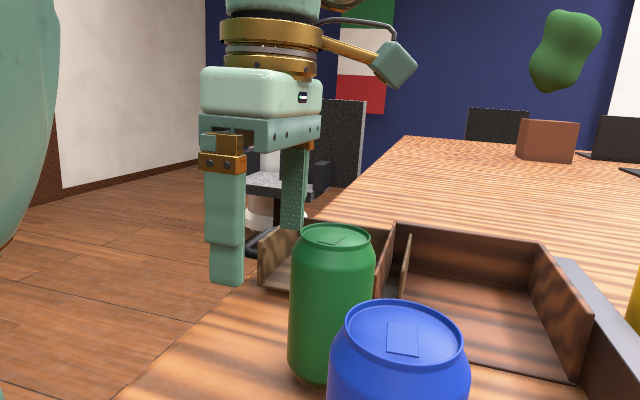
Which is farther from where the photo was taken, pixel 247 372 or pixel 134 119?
pixel 134 119

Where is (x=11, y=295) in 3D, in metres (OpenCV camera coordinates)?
(-1.416, 0.438, 1.828)

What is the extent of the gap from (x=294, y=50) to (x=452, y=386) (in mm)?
204

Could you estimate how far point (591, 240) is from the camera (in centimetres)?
72.5

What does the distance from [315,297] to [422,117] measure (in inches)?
178.22

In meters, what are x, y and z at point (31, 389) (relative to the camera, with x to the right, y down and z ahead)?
(-0.931, 0.612, 1.285)

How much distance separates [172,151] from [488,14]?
3.794 meters

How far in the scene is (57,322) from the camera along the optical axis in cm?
164.7

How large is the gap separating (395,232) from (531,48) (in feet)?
14.518

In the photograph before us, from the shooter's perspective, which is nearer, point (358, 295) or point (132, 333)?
point (358, 295)

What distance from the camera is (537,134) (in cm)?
176.0

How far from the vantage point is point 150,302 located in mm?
1845

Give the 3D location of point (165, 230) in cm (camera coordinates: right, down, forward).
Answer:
(-107.8, 21.3, 277.6)

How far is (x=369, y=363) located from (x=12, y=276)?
2434 millimetres

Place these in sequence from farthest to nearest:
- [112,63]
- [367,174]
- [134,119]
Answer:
1. [134,119]
2. [112,63]
3. [367,174]

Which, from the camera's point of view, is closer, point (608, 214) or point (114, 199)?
point (608, 214)

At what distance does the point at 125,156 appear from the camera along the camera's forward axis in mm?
4006

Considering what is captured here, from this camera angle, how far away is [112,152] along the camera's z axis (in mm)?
3837

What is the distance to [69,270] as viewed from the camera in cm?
210.3

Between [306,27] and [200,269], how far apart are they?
2.130 m

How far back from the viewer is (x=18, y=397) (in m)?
1.250

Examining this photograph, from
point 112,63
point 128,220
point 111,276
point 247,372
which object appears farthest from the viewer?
point 112,63

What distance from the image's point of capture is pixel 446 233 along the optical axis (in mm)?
504
